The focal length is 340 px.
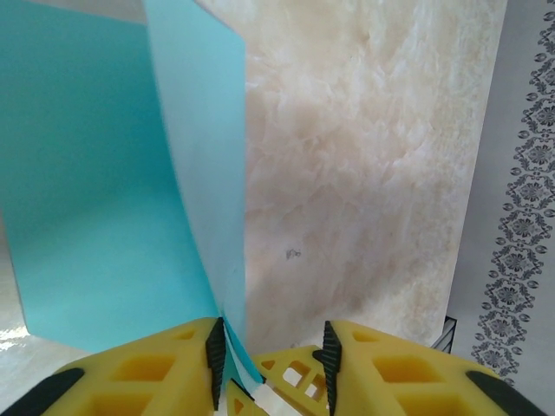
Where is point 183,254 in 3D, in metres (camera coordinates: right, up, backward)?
(-0.039, -0.019, -0.151)

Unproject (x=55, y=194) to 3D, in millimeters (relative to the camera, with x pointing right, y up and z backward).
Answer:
(-71, 5, -111)

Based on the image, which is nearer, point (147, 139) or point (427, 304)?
point (147, 139)

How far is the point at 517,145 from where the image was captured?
554mm

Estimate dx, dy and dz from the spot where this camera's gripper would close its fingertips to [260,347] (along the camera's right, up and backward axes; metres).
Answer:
(-0.008, -0.050, -0.117)

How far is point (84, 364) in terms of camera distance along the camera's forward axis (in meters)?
0.066

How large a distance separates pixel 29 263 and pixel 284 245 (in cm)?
13.2

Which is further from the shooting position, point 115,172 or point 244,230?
point 244,230

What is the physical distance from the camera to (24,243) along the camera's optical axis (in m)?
0.108

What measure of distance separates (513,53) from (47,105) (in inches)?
26.86

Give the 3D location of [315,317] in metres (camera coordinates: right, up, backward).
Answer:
(0.032, -0.079, -0.252)

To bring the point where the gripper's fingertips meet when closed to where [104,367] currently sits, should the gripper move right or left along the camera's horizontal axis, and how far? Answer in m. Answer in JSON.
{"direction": "left", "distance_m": 0.033}

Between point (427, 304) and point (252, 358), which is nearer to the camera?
point (252, 358)

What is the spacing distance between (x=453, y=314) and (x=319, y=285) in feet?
1.668

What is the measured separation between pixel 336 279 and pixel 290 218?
8.3 cm

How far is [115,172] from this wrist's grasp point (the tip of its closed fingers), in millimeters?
80

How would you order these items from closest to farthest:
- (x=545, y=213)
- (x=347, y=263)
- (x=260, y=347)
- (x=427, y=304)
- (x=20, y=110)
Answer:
1. (x=20, y=110)
2. (x=260, y=347)
3. (x=347, y=263)
4. (x=427, y=304)
5. (x=545, y=213)

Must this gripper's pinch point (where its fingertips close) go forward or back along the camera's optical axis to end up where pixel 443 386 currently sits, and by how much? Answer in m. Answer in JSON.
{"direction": "back", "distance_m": 0.035}

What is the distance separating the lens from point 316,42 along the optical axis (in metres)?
0.195

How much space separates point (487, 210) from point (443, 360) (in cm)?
62.1

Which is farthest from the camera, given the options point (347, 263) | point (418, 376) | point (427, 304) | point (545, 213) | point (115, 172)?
point (545, 213)

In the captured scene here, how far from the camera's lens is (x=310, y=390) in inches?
6.22

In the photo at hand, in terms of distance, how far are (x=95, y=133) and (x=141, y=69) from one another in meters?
0.029

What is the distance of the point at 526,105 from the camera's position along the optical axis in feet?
1.782

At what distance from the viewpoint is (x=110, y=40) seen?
11.4 centimetres

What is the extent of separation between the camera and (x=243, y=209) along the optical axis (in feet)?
0.582

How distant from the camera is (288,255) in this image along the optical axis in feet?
0.701
